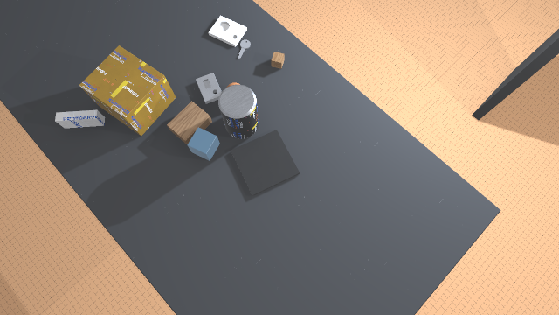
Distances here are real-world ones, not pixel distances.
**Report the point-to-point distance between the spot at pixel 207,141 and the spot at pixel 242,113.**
About 11 cm.

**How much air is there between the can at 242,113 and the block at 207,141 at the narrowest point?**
About 3 cm.

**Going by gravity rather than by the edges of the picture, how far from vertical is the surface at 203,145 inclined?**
About 89 degrees.

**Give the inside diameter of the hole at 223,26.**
About 3 cm.

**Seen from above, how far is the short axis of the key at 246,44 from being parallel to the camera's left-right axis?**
About 29 degrees.

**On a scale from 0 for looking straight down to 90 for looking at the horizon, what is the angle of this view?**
About 19 degrees.

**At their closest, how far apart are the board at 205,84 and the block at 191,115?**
About 2 cm.

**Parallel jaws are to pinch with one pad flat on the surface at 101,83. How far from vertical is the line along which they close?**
About 0 degrees.

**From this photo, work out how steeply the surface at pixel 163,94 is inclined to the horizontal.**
About 90 degrees.

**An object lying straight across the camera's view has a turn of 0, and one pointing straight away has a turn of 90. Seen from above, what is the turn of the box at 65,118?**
About 4 degrees.

